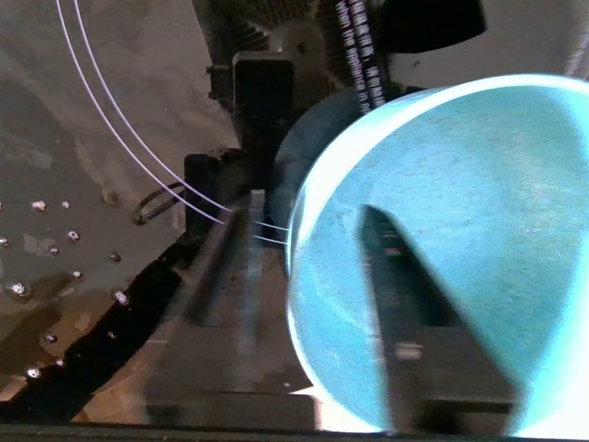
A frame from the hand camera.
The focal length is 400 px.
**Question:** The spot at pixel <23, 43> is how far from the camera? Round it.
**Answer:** ~16 cm

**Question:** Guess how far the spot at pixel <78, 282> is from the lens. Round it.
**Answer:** ~19 cm

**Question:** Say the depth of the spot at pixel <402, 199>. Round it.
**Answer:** ~16 cm

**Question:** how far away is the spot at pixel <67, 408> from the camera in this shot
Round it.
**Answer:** ~20 cm

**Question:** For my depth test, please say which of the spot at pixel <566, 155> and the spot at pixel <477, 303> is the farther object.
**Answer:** the spot at pixel <477, 303>

